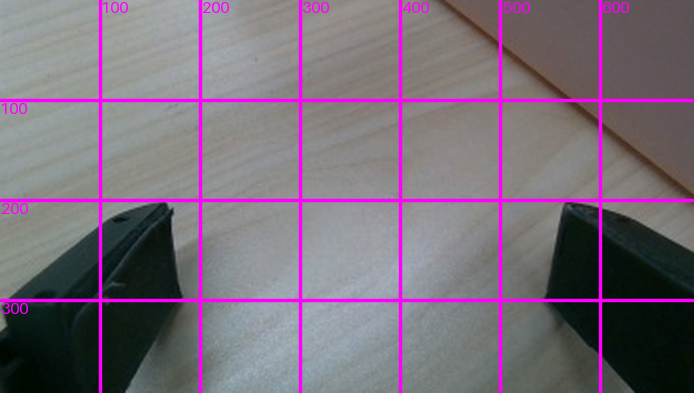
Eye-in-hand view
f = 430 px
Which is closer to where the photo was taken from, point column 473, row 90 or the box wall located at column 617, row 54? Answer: The box wall located at column 617, row 54
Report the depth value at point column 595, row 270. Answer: 79mm
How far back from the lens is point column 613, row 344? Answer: 76mm
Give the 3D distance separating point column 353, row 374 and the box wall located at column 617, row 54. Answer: 97mm
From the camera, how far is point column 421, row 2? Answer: 148mm
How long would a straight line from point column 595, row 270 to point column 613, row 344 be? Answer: 12mm
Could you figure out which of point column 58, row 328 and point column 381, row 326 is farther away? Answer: Point column 381, row 326
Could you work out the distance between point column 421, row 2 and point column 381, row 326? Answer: 109mm
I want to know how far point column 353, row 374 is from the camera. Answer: 92mm
